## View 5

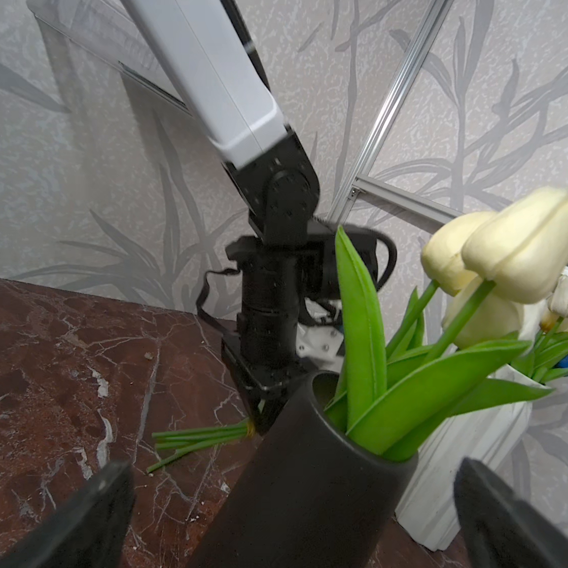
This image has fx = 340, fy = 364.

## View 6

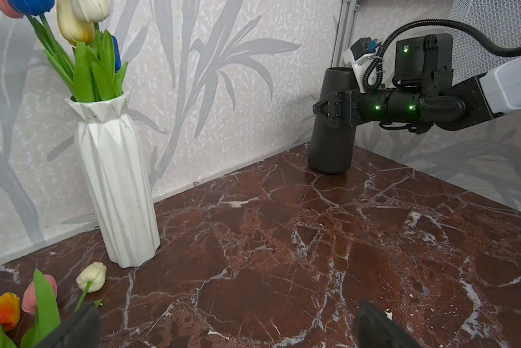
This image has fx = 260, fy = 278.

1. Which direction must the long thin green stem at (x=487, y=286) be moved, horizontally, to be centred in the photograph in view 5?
Left.
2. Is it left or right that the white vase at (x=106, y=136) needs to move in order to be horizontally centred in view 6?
Right.
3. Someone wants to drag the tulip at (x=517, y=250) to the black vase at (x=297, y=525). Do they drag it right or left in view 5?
Left.
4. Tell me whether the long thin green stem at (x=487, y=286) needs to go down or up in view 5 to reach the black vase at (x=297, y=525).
Down.
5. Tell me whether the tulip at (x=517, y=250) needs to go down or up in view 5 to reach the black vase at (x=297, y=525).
Down.
